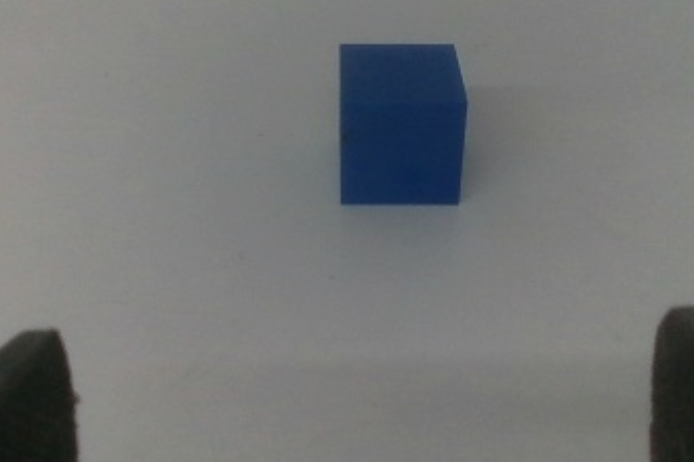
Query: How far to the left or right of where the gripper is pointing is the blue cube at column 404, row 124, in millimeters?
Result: Right: 22 mm
